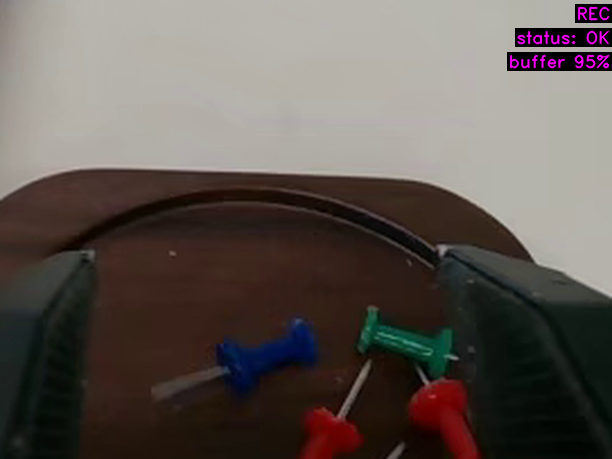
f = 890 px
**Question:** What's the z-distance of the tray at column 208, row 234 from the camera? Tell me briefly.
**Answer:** Around 0.147m.

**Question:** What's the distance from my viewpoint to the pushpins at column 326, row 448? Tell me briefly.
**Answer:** About 0.133m from the camera.

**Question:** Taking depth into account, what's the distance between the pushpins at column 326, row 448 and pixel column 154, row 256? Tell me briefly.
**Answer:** Around 0.040m, point to point.

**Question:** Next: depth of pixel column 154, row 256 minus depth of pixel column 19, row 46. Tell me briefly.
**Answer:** -0.029m.

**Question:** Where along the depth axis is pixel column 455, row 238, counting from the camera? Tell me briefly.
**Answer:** Roughly 0.157m.

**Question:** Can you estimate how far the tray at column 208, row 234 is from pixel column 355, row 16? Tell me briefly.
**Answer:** Best guess: 0.076m.

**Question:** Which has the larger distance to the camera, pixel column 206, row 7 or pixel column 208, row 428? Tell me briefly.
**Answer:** It's pixel column 206, row 7.

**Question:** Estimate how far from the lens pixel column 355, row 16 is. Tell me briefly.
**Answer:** Around 0.200m.

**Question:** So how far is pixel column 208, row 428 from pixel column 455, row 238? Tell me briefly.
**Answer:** Close to 0.054m.

